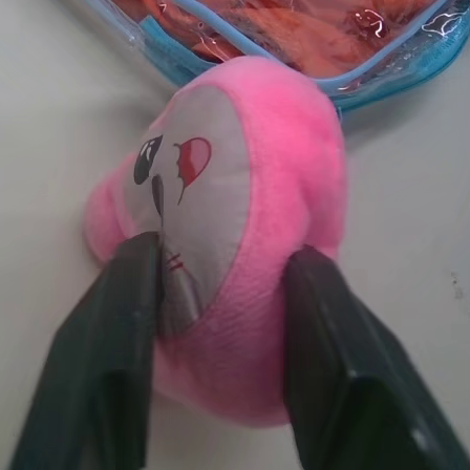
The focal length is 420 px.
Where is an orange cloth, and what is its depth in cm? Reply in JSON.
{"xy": [323, 19], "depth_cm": 18.5}
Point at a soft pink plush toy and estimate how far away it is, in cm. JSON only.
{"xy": [237, 173], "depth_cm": 8.0}
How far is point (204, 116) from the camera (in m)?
0.093
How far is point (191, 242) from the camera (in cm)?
8.2
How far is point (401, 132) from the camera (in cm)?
18.2
